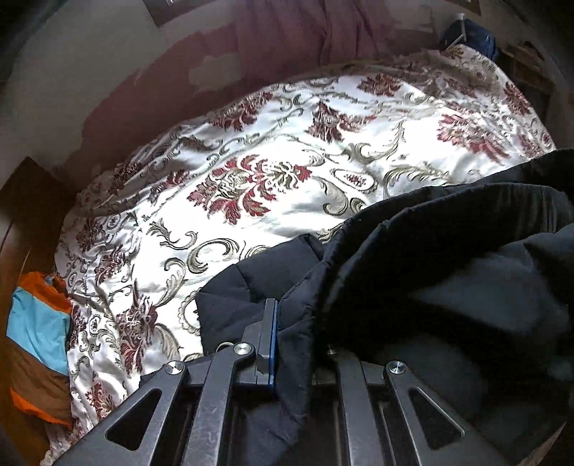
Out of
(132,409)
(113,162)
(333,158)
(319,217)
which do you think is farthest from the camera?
(113,162)

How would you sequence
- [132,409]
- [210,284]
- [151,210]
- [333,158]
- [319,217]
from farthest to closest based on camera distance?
[151,210]
[333,158]
[319,217]
[210,284]
[132,409]

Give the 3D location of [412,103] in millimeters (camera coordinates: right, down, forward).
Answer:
(322, -363, 396)

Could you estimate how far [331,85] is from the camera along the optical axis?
0.519m

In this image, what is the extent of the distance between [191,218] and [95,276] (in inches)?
17.84

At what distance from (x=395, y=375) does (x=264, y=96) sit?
67.0 centimetres

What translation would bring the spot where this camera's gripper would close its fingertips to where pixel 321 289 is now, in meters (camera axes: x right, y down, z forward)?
(0.017, -0.016, -0.033)

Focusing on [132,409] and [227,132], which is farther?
[227,132]

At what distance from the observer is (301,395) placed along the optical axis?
6.6 cm

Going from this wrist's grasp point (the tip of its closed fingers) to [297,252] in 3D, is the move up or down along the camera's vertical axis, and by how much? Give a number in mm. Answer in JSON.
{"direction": "up", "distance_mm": 30}

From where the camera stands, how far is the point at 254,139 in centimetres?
49.5

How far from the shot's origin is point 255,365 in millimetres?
76

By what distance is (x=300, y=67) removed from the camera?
667mm

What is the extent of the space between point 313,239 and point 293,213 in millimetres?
57

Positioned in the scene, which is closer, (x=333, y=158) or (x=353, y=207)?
(x=353, y=207)

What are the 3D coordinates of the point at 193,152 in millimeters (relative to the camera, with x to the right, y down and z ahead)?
(-255, -268, 546)

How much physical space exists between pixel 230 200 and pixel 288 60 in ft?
2.465

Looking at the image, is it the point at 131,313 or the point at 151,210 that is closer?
the point at 131,313

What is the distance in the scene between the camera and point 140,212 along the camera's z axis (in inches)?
19.90

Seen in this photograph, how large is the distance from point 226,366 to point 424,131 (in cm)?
42.2

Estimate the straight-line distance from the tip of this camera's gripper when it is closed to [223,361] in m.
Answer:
0.062

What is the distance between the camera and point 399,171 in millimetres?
293

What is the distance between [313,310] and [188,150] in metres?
0.621

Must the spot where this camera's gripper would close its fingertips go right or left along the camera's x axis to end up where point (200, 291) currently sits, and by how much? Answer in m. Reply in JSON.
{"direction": "left", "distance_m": 0.094}

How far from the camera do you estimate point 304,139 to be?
1.445 feet

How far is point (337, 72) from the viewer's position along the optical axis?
0.595 metres

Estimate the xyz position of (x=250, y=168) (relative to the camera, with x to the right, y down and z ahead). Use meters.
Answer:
(-0.053, -0.129, 0.341)
